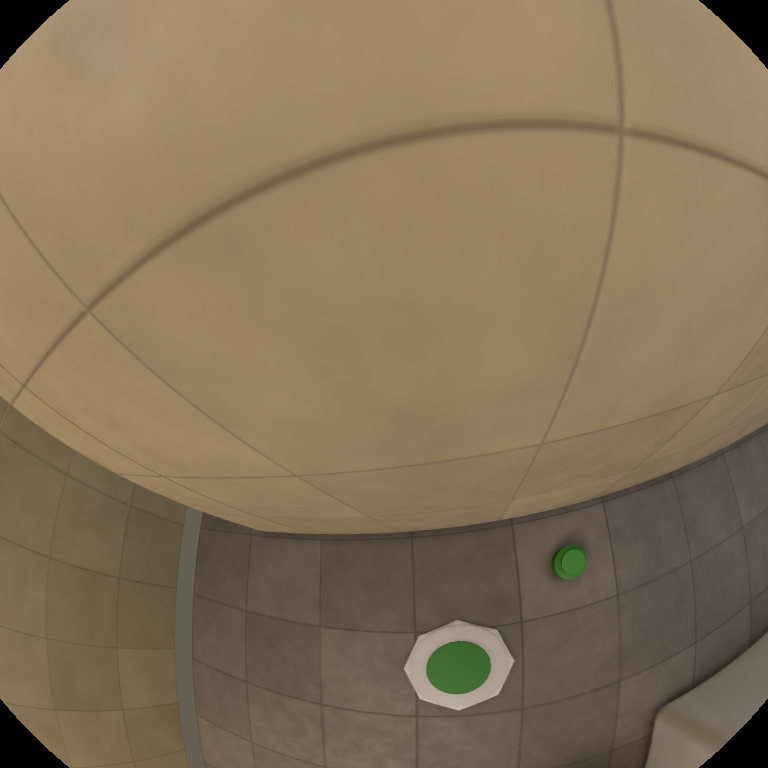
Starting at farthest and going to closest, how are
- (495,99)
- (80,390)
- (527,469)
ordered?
(527,469) > (80,390) > (495,99)

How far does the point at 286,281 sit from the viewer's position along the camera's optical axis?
0.129 metres

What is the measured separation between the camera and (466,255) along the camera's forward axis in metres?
0.119

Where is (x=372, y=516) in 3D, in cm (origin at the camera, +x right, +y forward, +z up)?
(-2.4, 59.3, -28.1)

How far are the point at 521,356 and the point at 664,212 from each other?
0.411 feet

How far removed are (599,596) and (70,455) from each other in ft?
5.611

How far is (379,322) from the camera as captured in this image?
0.500 feet

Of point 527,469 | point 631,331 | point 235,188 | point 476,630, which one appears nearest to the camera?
point 235,188

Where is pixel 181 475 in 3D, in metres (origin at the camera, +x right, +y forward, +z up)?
(-0.335, 0.401, -0.152)

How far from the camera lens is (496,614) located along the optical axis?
61.2 cm

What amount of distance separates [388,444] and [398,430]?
3.1 centimetres

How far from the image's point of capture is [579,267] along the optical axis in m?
0.119

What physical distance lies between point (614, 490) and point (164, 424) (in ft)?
3.381

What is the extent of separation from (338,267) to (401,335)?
0.174 ft

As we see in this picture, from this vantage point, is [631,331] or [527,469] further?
[527,469]

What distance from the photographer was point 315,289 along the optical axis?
13.4cm

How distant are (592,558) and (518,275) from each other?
0.907m

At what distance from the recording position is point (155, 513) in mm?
901

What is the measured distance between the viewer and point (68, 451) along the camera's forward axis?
586mm

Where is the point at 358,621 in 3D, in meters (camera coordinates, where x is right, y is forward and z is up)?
(-0.076, 0.694, -0.708)

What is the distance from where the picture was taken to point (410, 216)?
0.105 metres

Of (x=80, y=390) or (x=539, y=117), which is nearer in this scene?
(x=539, y=117)

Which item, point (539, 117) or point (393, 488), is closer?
point (539, 117)
